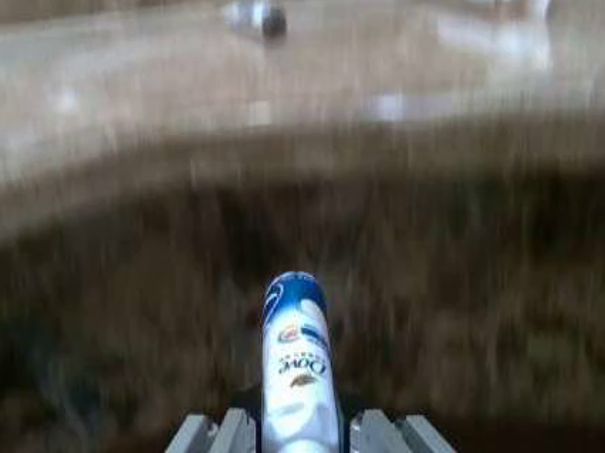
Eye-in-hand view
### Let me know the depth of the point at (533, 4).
19.2 in, roughly.

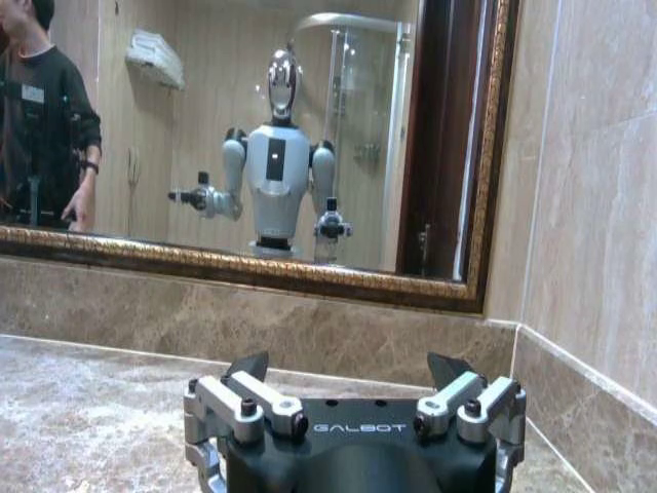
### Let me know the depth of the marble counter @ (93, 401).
24.4 in, roughly.

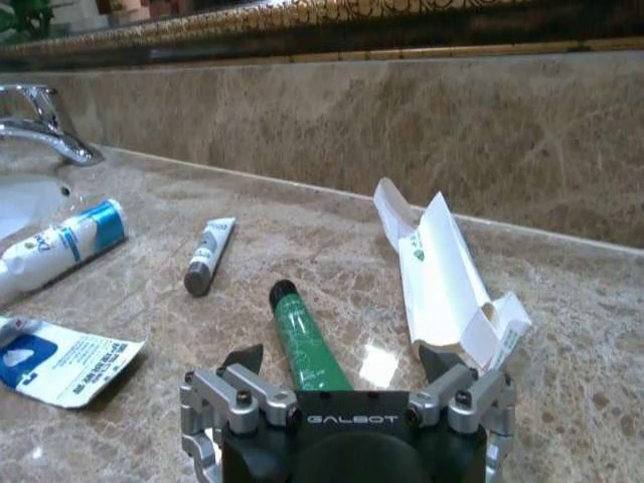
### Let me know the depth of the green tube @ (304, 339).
8.8 in, roughly.

